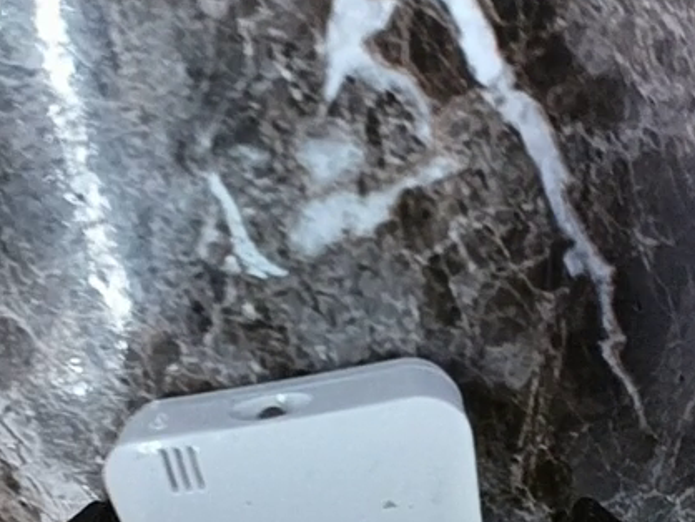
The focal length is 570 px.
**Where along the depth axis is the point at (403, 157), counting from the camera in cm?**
8cm

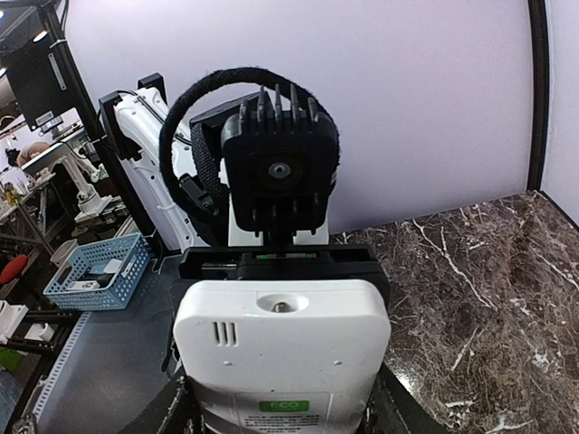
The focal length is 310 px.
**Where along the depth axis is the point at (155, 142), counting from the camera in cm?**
32cm

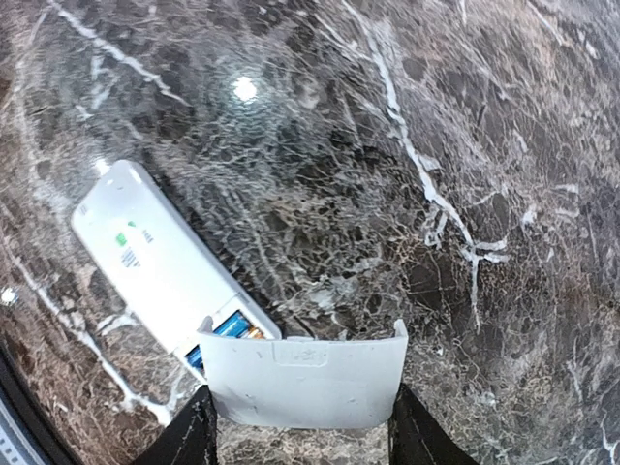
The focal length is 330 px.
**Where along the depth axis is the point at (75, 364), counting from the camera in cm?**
19cm

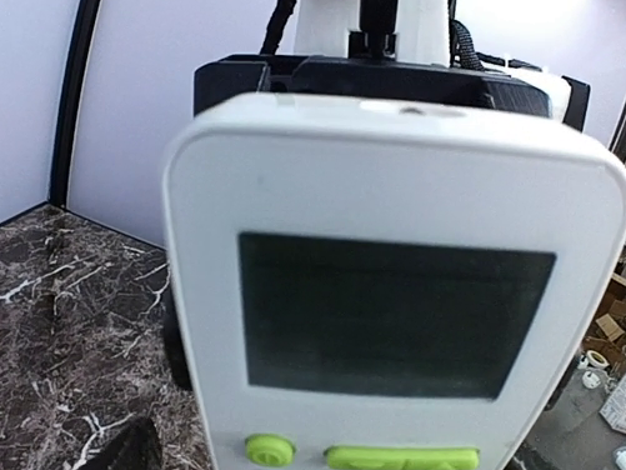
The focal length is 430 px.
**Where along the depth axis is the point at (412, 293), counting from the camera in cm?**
5cm

